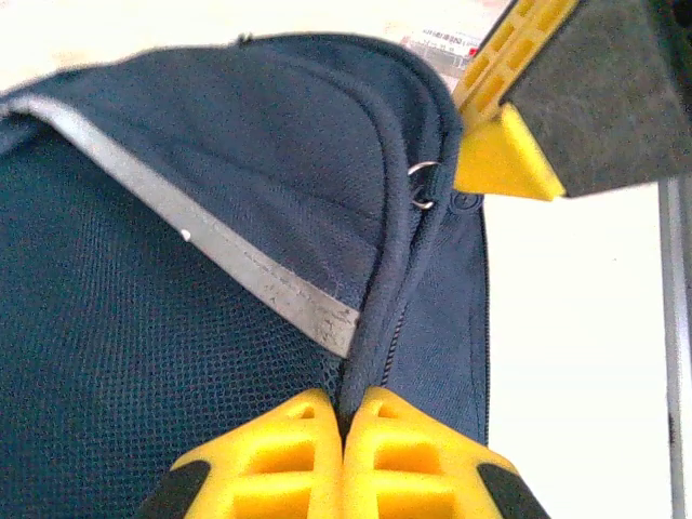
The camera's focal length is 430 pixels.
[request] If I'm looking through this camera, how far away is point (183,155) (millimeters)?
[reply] Estimated at 148 millimeters.
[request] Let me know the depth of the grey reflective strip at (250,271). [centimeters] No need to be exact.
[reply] It's roughly 12 centimeters from the lens.
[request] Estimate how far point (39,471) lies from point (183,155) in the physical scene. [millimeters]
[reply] They're about 105 millimeters apart.
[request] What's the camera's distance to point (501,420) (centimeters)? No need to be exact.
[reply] 23 centimeters from the camera.
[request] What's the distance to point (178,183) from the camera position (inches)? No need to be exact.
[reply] Point (178,183) sits about 5 inches away.
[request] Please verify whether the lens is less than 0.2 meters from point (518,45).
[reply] Yes.
